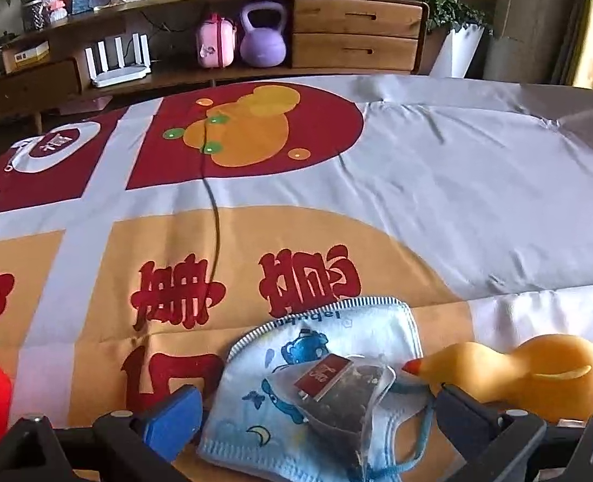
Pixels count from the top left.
Which is the more faraway one, the little tea bag at x=349, y=388 or pixel x=481, y=326?
pixel x=481, y=326
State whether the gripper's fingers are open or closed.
The gripper's fingers are open.
What's the distance from my viewpoint to pixel x=61, y=85?
53.5 in
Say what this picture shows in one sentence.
It shows a gripper's view of a few small items lying on a colourful printed sheet, with wooden furniture behind.
Tell me: pixel x=460, y=55 or pixel x=12, y=196, which is nearer the camera?
pixel x=12, y=196
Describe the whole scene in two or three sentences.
A gripper with dark fingers reaches over a surface covered by a white, orange and dark red printed sheet. Near the fingers are a light blue patterned cloth, a small clear packet with a red label and a yellow rubbery toy. In the background, wooden furniture holds a purple kettlebell and other items, with a plant in a white pot beside it.
Of pixel x=12, y=305 and pixel x=201, y=101, is the latter farther from the camera? Answer yes or no.
yes
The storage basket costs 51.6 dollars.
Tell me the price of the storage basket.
The storage basket costs 51.6 dollars.
